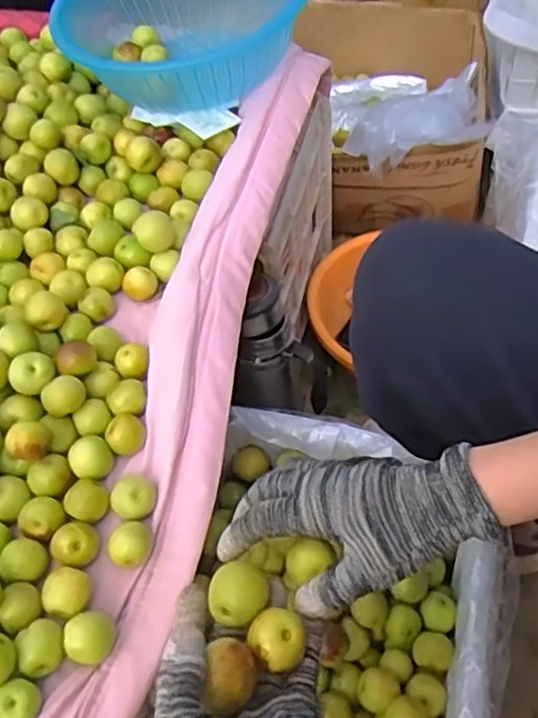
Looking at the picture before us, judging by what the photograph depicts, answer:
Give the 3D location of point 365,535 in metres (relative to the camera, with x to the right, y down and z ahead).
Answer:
(0.053, 0.097, 0.383)

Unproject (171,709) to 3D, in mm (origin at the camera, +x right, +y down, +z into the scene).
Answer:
(-46, 164, 333)

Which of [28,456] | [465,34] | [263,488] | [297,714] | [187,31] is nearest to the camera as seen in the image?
[297,714]

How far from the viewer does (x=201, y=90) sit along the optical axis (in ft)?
2.29

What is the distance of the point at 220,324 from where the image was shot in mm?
584

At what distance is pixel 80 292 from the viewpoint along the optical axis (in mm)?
621

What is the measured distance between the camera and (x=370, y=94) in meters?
1.23

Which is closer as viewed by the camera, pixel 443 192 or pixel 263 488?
pixel 263 488

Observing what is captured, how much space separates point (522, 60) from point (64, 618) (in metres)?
0.92

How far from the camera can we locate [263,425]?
677 mm

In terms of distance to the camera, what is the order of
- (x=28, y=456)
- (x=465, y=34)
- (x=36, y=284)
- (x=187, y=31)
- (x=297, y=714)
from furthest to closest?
1. (x=465, y=34)
2. (x=187, y=31)
3. (x=36, y=284)
4. (x=28, y=456)
5. (x=297, y=714)

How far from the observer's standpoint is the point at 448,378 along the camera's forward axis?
45.7 cm

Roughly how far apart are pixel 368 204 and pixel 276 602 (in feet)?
2.61

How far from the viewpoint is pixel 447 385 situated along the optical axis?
0.46 m

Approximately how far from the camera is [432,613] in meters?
0.62

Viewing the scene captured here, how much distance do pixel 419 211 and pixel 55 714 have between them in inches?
35.24

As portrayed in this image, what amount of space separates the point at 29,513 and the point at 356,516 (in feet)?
0.81

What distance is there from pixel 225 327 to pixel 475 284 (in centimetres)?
22.1

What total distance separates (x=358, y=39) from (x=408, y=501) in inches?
44.75

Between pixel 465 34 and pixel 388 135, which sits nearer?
pixel 388 135

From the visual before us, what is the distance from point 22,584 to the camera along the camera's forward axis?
1.558 ft

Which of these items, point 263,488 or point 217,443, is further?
point 217,443

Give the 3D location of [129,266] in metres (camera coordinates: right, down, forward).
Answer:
(-0.131, -0.087, 0.639)
